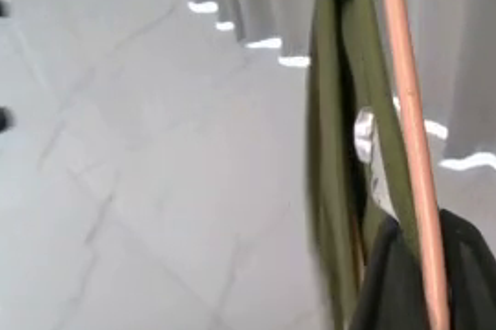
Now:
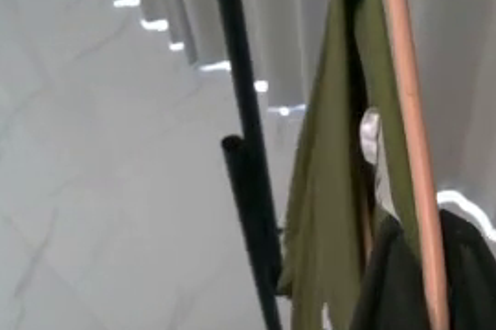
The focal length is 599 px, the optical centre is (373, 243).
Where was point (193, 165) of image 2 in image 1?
[244, 131]
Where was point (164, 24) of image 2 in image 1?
[213, 6]
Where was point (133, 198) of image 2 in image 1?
[190, 160]
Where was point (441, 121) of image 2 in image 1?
[480, 86]
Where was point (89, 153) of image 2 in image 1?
[147, 120]
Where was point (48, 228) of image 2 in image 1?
[113, 185]
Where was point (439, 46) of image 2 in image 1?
[481, 13]
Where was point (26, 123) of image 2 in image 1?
[87, 94]
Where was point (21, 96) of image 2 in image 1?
[81, 70]
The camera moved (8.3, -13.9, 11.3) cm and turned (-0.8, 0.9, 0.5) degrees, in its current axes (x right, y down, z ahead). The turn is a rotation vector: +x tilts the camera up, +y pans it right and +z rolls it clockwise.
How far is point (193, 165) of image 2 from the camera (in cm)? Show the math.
Same point in image 1: (244, 131)
Lens distortion: small
Without the rotation = (244, 131) rotated by (0.8, -0.9, -0.5) degrees = (233, 123)
Parallax in y = 123 - 165 = -42 px
Pixels from centre = 123 - 243 = -120 px
Depth = (focal length * move down - pixels from centre * move ahead) / parallax = (599 * (-13.9) - (-120) * 11.3) / (-42) = (-8326.1 - (-1356)) / (-42) = -6970.1 / (-42) = 166.0 cm
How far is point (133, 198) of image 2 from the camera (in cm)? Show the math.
Same point in image 1: (190, 160)
Lens distortion: small
Without the rotation = (190, 160) rotated by (0.8, -0.9, -0.5) degrees = (179, 153)
Parallax in x = 179 - 133 = 46 px
Pixels from centre = 179 - 373 = -194 px
Depth = (focal length * move right - pixels from centre * move ahead) / parallax = (599 * 8.3 - (-194) * 11.3) / 46 = (4971.7 - (-2192.2)) / 46 = 7163.9 / 46 = 155.7 cm
